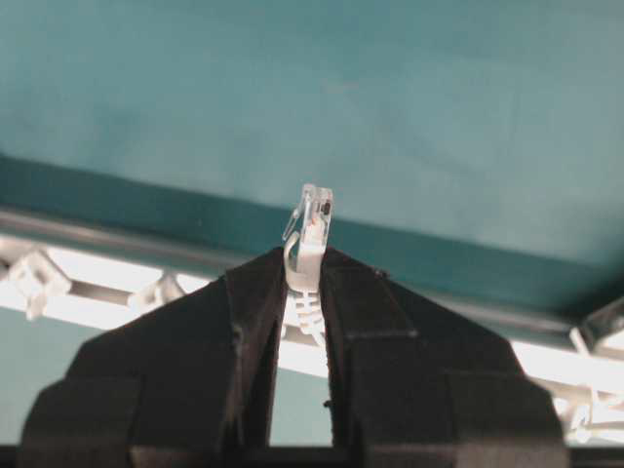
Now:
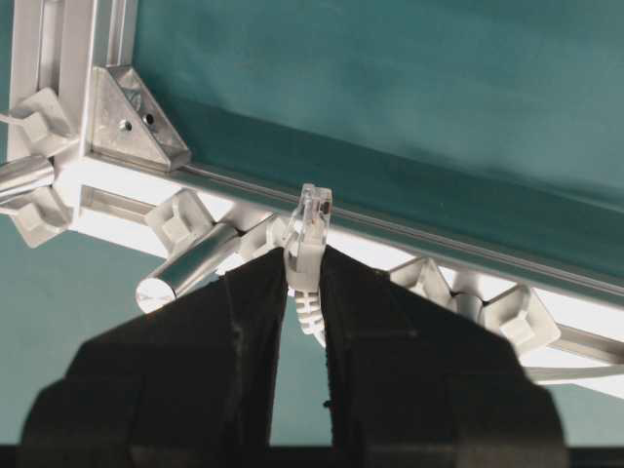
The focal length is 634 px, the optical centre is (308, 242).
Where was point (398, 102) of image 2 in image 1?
[146, 135]
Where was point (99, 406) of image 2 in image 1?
on the gripper
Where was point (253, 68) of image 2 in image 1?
[21, 113]
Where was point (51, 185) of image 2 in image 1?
out of view
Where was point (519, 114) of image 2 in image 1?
[246, 138]
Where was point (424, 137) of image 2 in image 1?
[173, 164]
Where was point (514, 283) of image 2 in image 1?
hidden
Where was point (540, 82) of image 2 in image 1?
[258, 109]
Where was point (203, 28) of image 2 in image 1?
out of view
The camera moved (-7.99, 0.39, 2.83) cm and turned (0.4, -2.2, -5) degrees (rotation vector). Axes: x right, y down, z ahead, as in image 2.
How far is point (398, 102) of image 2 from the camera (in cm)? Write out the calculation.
In image 1: (146, 135)
Lens distortion: small
With the camera's turn undone = (146, 135) rotated by (-0.4, 2.2, 5) degrees = (181, 128)
Disparity in x = 181 - 398 = -217 px
Pixels from centre = 181 - 308 = -127 px
Depth = (focal length * move right - pixels from centre * move ahead) / disparity = (634 * (-7.99) - (-127) * 2.83) / (-217) = (-5065.66 - (-359.41)) / (-217) = -4706.25 / (-217) = 21.7 cm
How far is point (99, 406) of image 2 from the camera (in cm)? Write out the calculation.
In image 1: it moves with the camera, so can't triangulate
Depth ≈ 7.1 cm
